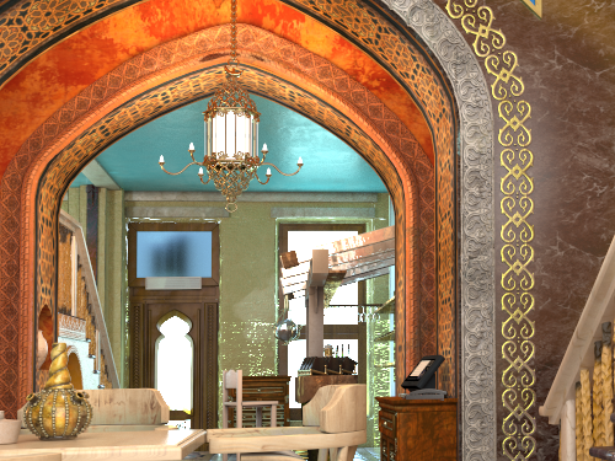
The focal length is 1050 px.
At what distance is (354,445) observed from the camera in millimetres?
3740

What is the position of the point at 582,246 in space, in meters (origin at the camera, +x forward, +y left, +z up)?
(7.35, -1.97, -0.11)

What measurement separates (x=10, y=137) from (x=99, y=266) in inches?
285

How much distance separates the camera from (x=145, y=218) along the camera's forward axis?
18444mm

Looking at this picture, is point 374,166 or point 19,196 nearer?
point 19,196

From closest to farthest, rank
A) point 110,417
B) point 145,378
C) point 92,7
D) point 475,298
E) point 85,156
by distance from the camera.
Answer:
point 110,417 → point 475,298 → point 92,7 → point 85,156 → point 145,378

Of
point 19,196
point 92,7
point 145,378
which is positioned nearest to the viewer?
point 92,7

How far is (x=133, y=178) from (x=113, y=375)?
348 centimetres

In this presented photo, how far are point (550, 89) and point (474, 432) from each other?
2.52 meters

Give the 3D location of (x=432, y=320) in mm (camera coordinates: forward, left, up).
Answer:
(10440, -1266, -900)

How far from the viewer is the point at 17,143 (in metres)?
10.6

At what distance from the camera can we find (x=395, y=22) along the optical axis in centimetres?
761

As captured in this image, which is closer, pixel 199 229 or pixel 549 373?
pixel 549 373

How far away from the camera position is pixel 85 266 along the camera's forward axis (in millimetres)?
13484

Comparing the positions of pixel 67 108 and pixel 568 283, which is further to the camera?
pixel 67 108

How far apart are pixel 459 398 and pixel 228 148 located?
3.49 metres

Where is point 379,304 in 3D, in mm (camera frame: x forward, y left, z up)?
(16543, -1157, -1168)

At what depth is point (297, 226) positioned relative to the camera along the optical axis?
60.8ft

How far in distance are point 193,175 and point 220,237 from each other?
176 centimetres

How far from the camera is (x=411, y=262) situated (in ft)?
34.3

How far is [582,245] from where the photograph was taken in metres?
7.35

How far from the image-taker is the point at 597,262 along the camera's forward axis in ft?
24.1

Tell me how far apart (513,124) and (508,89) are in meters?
0.26
